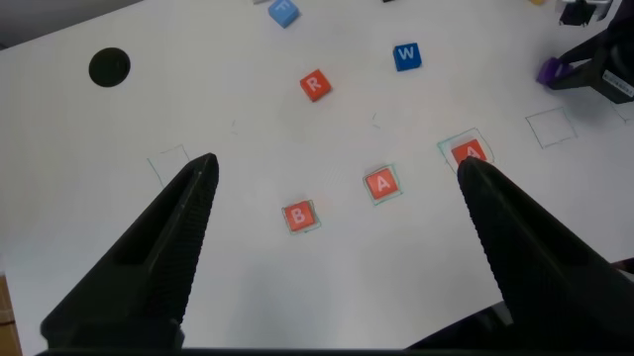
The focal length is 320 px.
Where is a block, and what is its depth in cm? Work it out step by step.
Pixel: (408, 59)
Edge pixels: (394, 59), (419, 54)
Span in the image = √((419 - 394)² + (59 - 54)²) = 25 px
True span ≈ 3.3 cm
Distance from the camera = focal length × true span / span in the image = 320 × 3.3 / 25 = 42.2 cm
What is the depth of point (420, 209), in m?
0.40
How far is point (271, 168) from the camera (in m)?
0.41
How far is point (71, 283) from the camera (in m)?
0.40
